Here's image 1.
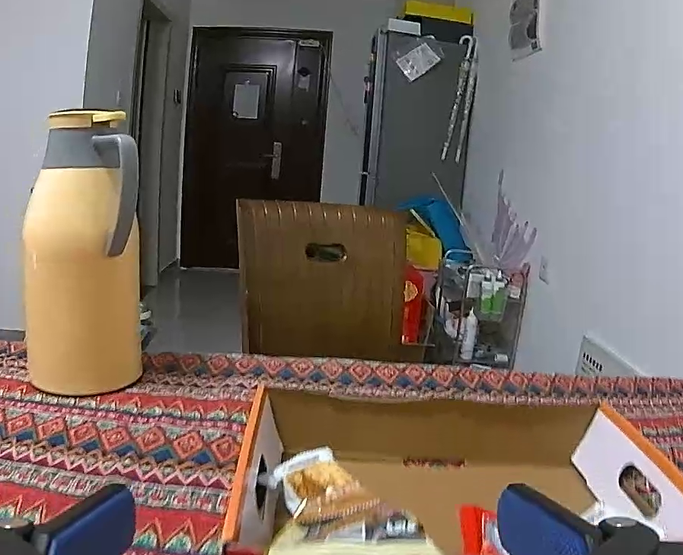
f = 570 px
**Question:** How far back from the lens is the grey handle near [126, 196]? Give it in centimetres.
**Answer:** 52.9

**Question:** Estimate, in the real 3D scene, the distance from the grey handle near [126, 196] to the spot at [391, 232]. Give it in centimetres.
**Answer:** 84.5

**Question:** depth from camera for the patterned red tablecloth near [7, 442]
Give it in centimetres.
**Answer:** 44.8

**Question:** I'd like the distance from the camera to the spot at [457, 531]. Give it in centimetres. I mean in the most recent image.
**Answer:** 39.8

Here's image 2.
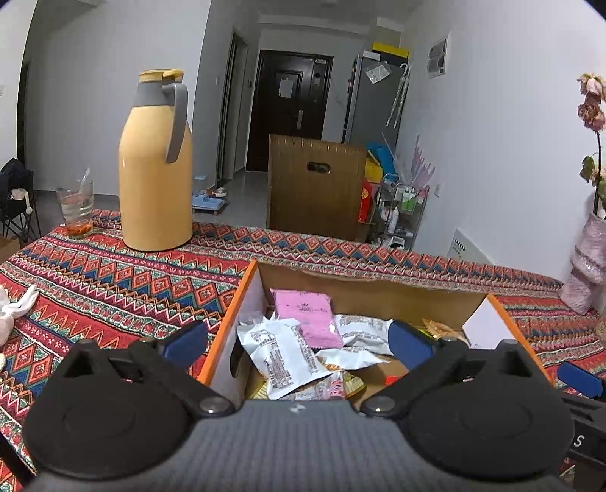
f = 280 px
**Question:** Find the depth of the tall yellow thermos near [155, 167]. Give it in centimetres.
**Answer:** 38.7

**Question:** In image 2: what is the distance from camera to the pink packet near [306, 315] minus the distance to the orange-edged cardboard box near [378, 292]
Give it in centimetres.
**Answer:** -5.0

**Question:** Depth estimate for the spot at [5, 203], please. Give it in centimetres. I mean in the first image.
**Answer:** 252.7

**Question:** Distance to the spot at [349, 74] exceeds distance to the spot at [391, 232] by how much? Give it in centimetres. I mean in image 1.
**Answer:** 333.0

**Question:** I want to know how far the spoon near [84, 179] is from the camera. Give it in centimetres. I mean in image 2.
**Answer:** 44.1

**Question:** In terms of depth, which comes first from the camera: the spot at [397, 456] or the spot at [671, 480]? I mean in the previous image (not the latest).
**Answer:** spot at [671, 480]

